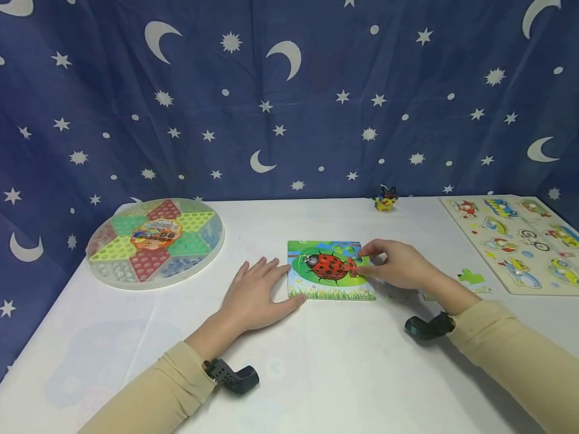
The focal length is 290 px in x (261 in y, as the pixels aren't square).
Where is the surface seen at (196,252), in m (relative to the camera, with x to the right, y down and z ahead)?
(-0.185, 0.079, 0.554)

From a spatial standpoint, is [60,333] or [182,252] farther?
[182,252]

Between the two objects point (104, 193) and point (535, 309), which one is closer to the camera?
point (535, 309)

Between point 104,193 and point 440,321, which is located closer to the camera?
point 440,321

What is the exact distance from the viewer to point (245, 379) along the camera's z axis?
1.184ft

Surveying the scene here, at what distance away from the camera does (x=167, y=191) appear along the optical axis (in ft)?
2.28

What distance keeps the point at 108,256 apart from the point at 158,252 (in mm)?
98

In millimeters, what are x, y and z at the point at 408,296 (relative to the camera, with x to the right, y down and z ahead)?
(200, 151, 514)

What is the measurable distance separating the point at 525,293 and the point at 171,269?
62.0cm

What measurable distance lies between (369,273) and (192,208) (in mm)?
414

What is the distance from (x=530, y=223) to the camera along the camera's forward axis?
26.87 inches

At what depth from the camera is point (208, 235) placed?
0.60 metres

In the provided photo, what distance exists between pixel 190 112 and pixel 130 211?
30.1 centimetres

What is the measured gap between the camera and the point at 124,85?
0.50m

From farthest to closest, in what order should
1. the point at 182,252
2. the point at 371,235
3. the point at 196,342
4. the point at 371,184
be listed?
1. the point at 371,184
2. the point at 371,235
3. the point at 182,252
4. the point at 196,342

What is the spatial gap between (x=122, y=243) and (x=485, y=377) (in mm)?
646

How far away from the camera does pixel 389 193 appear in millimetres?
677

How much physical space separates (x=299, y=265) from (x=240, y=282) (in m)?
0.13

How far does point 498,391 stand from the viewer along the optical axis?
1.319ft

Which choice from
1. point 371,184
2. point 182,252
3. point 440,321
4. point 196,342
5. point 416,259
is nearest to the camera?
point 196,342

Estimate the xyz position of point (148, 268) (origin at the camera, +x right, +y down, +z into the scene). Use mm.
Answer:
(-262, 106, 514)

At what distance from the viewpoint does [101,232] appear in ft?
1.94

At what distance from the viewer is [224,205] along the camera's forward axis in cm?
70.8
